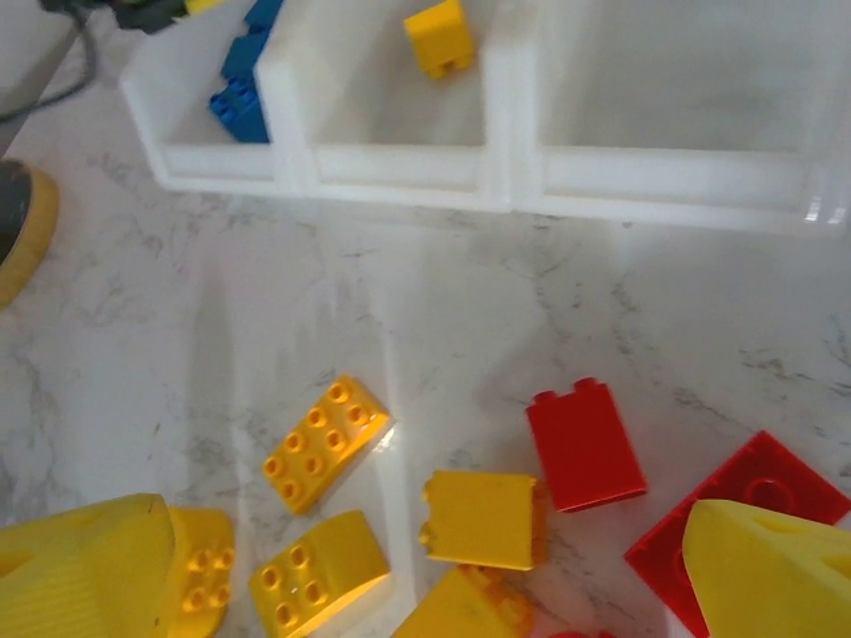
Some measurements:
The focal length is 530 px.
Which way do you tap the flat yellow brick at (322, 443), left or right in this view, to open the gap between it and the yellow block at (482, 520)? Format: JSON
=> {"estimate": "left"}
To close the gap between the flat yellow brick at (322, 443) and the red block at (584, 445) by moving only the flat yellow brick at (322, 443), which way should the arm slide it in the image, right or left? Format: JSON
=> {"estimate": "right"}
